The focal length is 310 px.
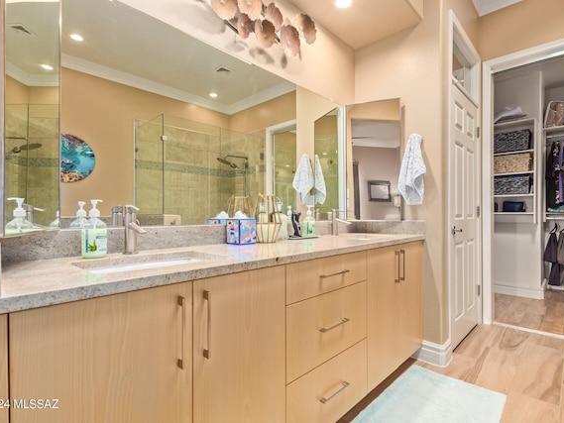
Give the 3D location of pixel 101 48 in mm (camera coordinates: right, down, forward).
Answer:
(-737, -670, 1294)

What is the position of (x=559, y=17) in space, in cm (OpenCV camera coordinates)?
(223, -156, 242)

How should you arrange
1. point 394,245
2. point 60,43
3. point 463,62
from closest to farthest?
1. point 60,43
2. point 394,245
3. point 463,62

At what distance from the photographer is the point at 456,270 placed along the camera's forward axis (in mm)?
2282

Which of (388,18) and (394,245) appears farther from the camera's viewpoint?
(388,18)

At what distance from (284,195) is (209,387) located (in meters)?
1.34

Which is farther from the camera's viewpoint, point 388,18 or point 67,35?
point 388,18

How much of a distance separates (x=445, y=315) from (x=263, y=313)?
1.66 m

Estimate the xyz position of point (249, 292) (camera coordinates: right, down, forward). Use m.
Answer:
(-0.11, 0.27, 1.03)

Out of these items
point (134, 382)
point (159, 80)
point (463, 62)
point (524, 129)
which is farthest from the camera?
point (524, 129)

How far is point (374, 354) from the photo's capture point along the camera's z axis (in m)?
1.64

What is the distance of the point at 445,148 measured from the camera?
7.02 ft

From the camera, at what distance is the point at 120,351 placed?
2.48 feet

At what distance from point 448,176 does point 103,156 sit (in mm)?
2088

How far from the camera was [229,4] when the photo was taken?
1638 millimetres

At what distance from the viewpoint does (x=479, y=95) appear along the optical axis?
2.77 metres

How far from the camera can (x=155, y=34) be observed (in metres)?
1.43

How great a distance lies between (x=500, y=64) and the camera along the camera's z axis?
2.71m

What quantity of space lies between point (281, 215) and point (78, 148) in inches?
42.4

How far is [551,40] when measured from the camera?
245 cm

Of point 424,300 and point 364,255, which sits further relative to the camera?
point 424,300

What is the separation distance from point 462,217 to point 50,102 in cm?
261

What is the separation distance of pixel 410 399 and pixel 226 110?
1.91 meters
